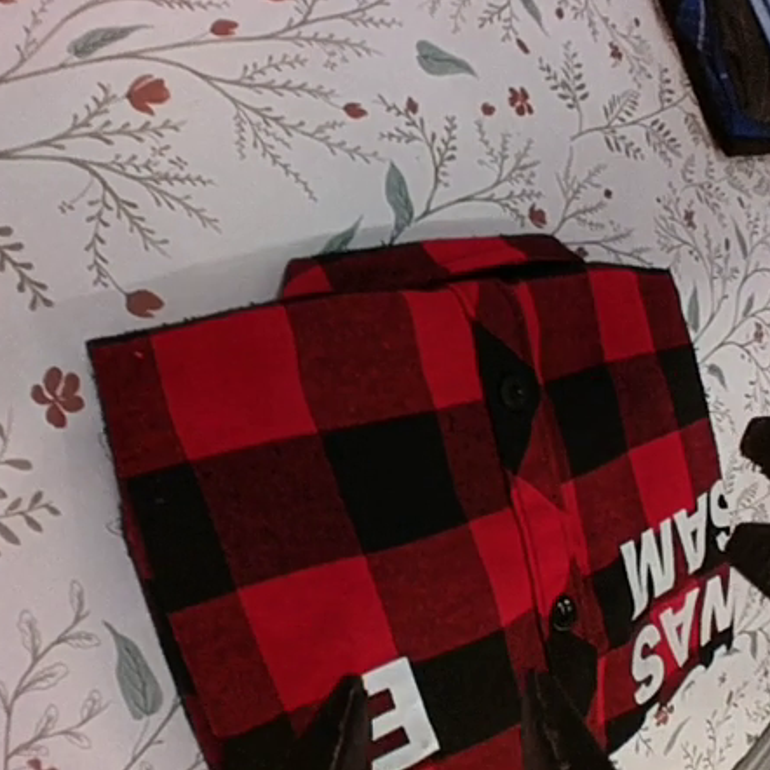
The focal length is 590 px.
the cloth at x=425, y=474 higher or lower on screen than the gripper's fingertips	higher
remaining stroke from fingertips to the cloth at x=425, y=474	0.09 metres
